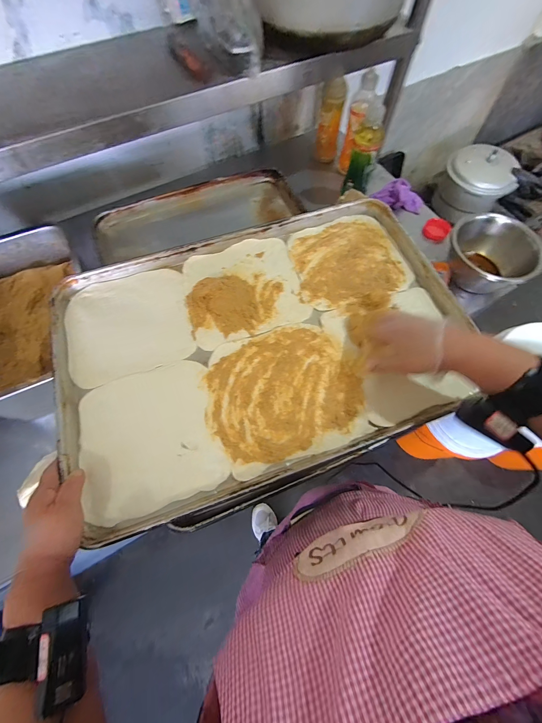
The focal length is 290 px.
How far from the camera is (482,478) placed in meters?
1.245

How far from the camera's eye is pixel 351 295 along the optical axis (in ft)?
1.565

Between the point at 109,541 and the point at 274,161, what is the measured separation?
1.133m

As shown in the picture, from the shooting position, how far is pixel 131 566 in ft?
3.746

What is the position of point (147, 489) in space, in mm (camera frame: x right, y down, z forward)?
(-158, 164, 367)

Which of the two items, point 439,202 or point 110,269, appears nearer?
point 110,269

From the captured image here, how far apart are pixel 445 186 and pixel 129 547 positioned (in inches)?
80.63

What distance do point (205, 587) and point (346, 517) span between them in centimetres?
126.3

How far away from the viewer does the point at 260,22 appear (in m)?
0.488

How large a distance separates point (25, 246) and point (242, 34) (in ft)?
1.921

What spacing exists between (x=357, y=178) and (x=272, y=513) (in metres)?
1.215

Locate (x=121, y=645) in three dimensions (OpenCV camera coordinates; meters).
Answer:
(-0.545, 1.037, 1.045)

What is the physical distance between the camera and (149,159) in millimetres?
807

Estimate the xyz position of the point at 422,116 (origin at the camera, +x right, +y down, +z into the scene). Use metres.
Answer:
(0.655, -1.061, 1.241)

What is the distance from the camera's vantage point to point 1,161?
0.463 meters

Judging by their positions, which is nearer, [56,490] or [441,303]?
[56,490]

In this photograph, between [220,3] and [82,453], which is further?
[220,3]

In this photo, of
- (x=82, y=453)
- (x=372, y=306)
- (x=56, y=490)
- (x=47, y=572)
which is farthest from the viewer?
(x=372, y=306)

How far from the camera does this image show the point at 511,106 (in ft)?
4.565

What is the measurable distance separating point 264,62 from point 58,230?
0.526 meters

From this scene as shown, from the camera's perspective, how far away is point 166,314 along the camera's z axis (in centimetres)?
47.5

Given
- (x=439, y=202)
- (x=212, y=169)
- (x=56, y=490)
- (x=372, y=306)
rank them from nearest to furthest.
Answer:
(x=56, y=490), (x=372, y=306), (x=212, y=169), (x=439, y=202)

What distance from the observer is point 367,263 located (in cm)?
50.0
